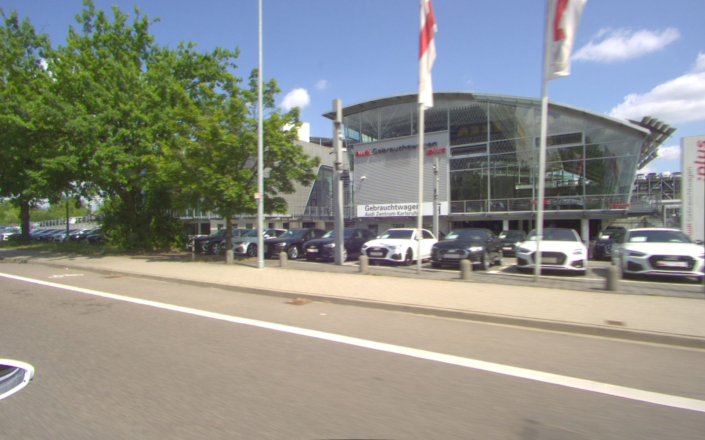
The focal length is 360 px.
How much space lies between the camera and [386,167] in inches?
1227

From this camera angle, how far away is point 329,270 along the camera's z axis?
36.2ft

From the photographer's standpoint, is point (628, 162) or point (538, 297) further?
point (628, 162)

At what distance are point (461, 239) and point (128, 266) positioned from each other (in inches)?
473

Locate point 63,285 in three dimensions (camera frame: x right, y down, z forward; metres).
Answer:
(-7.82, 1.52, 9.74)

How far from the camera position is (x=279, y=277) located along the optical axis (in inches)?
393

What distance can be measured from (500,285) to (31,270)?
15732 mm

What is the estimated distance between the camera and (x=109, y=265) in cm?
1335

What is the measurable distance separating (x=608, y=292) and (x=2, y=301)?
40.8 ft

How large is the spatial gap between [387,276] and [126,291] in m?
6.48

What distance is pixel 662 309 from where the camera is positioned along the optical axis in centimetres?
591

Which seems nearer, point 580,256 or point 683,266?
point 683,266

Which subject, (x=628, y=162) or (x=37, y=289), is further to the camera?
(x=628, y=162)

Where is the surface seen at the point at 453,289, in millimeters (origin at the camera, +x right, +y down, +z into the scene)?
(2173, 1314, 7817)

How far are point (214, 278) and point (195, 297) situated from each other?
214 cm

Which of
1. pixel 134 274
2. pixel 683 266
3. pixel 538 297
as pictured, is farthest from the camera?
pixel 134 274

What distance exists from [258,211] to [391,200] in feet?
66.7

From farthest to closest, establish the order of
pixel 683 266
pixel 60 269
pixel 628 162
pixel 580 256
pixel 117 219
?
pixel 628 162 > pixel 117 219 > pixel 60 269 > pixel 580 256 > pixel 683 266

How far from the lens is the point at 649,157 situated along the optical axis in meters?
24.3

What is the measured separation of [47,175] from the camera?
1685 cm

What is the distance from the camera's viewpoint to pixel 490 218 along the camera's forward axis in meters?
26.8

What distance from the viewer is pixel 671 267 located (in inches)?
341

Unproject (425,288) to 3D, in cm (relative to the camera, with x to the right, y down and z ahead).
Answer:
(159, 132, 797)
